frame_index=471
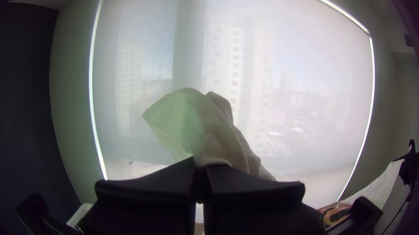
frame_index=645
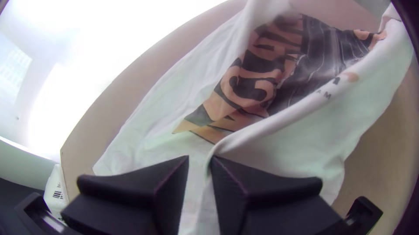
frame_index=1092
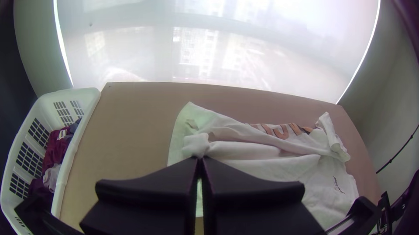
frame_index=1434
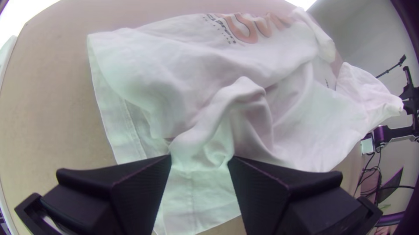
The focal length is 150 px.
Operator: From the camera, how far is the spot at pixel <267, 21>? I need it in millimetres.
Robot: About 221 mm
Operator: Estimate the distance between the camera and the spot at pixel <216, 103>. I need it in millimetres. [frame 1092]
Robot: About 438 mm
